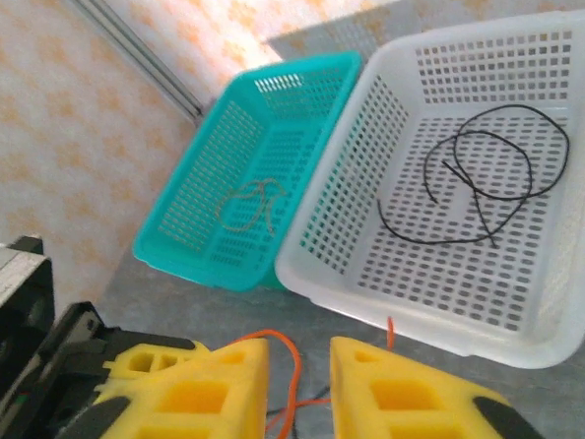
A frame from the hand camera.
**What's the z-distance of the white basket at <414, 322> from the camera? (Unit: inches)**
11.8

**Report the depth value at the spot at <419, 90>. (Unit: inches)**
20.0

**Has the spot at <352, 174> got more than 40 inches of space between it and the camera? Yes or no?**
no

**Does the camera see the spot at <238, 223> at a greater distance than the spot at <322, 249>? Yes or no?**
yes

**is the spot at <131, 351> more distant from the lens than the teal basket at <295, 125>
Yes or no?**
no

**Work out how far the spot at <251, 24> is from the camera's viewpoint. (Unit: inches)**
25.3

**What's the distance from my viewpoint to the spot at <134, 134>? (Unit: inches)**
32.4

